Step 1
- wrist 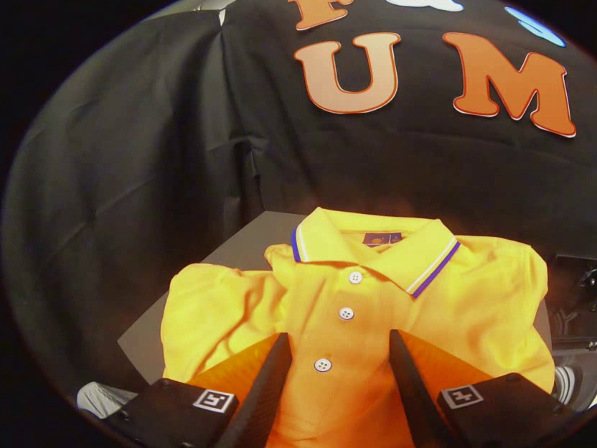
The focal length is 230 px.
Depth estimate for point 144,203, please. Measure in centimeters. Somewhere near 71.7 cm.
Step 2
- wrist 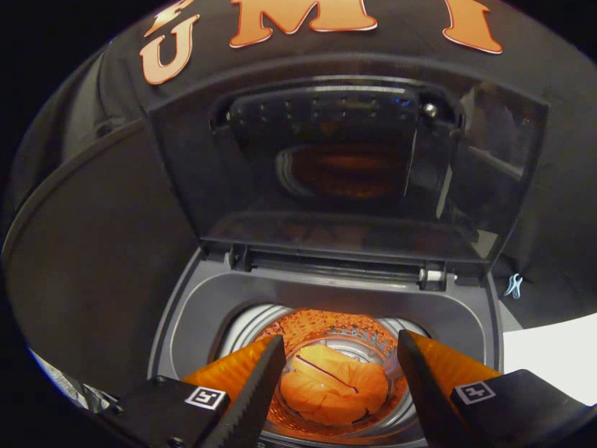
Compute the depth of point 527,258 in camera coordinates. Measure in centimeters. Estimated at 58.4 cm.
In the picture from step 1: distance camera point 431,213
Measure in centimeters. I'd estimate 71.2 cm.
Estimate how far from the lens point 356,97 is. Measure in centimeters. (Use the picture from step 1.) Point 356,97 sits about 64.6 cm away.
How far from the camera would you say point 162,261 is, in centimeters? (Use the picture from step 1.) The depth is 81.9 cm.
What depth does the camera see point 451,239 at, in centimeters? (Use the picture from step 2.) Estimated at 20.3 cm.
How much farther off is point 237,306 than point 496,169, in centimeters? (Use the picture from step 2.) by 17.3 cm
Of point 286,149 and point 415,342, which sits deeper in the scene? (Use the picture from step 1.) Probably point 286,149.
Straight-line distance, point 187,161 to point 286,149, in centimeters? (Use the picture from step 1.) Approximately 39.7 cm.
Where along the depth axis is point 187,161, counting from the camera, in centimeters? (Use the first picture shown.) It's roughly 81.7 cm from the lens.
